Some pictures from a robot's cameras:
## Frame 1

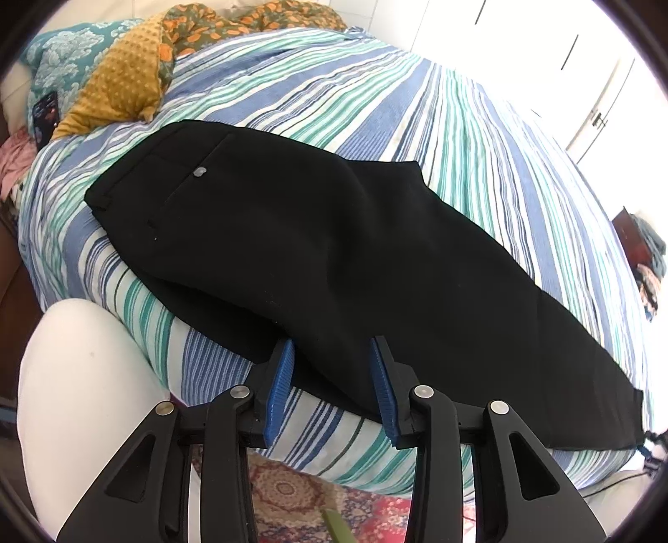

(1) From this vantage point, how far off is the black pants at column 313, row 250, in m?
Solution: Roughly 0.168 m.
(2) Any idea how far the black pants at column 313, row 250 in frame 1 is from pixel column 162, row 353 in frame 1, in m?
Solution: It's about 0.131 m.
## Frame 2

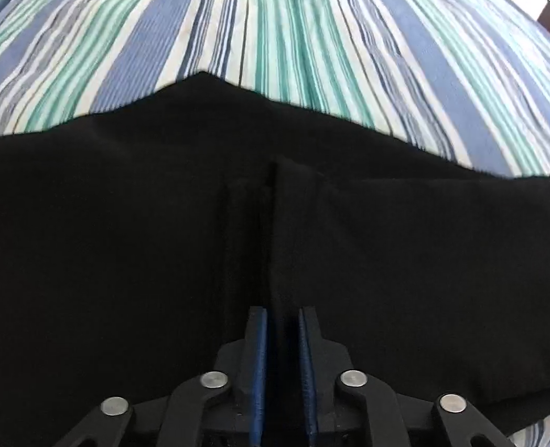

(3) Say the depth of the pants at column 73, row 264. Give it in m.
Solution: It's roughly 0.143 m from the lens.
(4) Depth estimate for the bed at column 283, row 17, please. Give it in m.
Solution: 0.313 m.
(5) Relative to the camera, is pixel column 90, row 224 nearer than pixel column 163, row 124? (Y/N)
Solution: Y.
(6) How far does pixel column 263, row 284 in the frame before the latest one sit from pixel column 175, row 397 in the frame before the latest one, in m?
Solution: roughly 0.137 m
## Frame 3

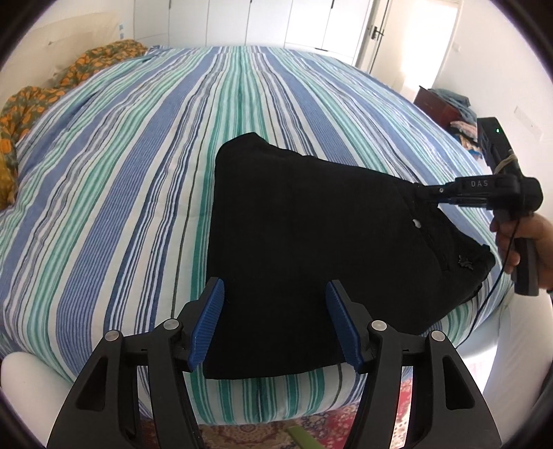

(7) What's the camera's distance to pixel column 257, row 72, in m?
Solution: Around 0.572 m.
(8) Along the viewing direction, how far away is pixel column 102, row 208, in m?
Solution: Looks like 0.194 m.
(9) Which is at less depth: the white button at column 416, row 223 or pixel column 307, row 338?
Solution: Looks like pixel column 307, row 338.
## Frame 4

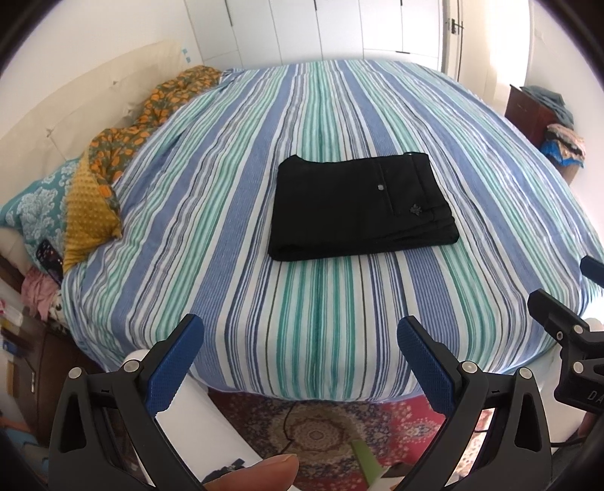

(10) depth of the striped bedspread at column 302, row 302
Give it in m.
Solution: Its depth is about 0.303 m.
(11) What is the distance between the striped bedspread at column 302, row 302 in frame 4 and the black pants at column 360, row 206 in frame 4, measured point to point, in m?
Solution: Just about 0.172 m.
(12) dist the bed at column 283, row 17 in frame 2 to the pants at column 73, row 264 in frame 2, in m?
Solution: Around 0.325 m.
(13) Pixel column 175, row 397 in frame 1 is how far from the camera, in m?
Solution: About 0.168 m from the camera.
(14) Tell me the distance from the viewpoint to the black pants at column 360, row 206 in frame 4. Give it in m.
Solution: It's 0.352 m away.
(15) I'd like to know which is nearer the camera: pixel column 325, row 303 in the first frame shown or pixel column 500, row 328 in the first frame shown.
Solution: Pixel column 325, row 303 in the first frame shown is closest.
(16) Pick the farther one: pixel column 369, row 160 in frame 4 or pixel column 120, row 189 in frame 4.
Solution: That would be pixel column 120, row 189 in frame 4.
